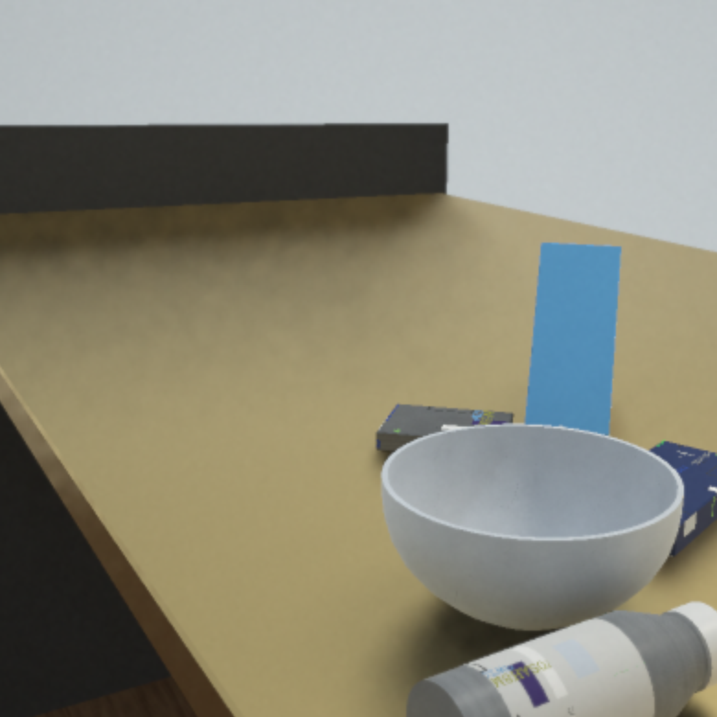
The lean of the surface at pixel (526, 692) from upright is 59°.
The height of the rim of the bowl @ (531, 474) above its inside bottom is 57 millimeters.
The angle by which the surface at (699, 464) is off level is 0°.
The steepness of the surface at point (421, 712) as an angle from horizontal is 90°.
